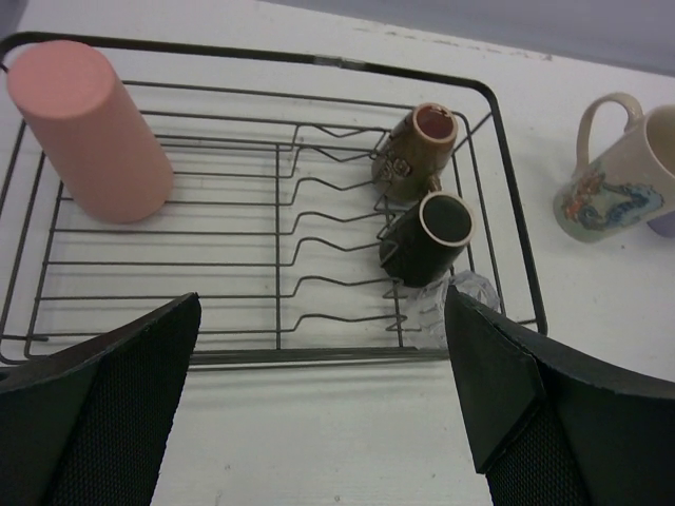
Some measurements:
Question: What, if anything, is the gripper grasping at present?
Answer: The gripper is not grasping anything.

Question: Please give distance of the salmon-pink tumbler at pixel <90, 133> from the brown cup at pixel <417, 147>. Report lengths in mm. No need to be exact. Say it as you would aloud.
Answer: two hundred forty-three millimetres

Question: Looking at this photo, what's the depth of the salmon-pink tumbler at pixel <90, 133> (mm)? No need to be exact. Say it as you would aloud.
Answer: two hundred sixty-one millimetres

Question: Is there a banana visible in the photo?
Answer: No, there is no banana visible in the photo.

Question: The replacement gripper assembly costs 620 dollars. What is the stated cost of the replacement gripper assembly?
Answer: The stated cost is 620 dollars.

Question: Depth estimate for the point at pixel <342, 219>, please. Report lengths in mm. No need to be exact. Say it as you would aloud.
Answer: four hundred twenty-six millimetres

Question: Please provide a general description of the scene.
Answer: A dark wire rack stands on a white surface and holds several drinking vessels, including a pink cup, a brown cup, a dark mug and a clear item. A cream mug with a colourful printed design lies outside the rack, and two dark gripper fingers extend into view from the bottom.

